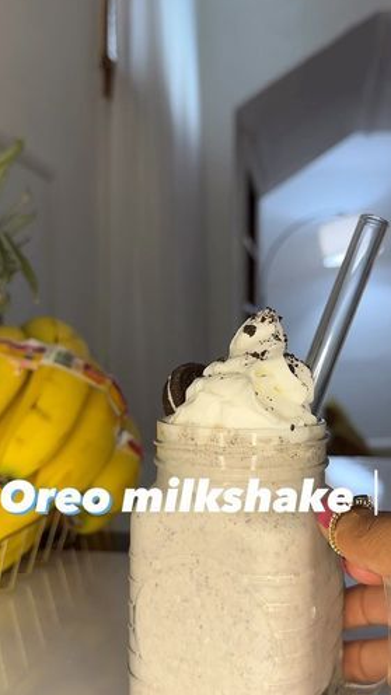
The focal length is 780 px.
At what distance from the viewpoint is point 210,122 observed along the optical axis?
2663 millimetres

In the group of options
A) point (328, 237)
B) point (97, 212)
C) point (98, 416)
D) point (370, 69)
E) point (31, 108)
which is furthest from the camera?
point (328, 237)

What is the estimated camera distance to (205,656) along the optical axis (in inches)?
13.4

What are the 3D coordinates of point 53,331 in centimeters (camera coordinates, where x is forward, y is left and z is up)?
(68, 12, 1)

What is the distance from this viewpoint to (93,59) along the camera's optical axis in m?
1.44

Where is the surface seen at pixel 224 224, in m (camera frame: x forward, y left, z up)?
(2.69, -0.10, 0.42)

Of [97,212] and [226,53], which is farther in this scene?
[226,53]

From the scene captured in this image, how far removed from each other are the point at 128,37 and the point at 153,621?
1.44 meters

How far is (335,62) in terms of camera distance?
289cm

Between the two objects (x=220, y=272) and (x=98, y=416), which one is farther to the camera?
(x=220, y=272)

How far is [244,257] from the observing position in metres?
3.27

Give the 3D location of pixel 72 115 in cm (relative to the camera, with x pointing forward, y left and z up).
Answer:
(132, 21, 39)

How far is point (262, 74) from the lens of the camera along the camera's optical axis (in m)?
2.63

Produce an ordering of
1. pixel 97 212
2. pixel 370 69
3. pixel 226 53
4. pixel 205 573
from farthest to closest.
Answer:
pixel 370 69, pixel 226 53, pixel 97 212, pixel 205 573

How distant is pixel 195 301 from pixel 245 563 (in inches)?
78.9

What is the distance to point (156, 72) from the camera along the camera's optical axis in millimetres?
1736

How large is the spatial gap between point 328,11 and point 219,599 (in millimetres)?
2532

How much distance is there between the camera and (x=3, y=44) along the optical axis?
1.03 m

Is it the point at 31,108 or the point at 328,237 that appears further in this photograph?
the point at 328,237

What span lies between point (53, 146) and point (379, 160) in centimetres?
355

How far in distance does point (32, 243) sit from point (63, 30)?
397 mm

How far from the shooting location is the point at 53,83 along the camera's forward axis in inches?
48.4

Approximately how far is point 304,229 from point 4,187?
3563 millimetres
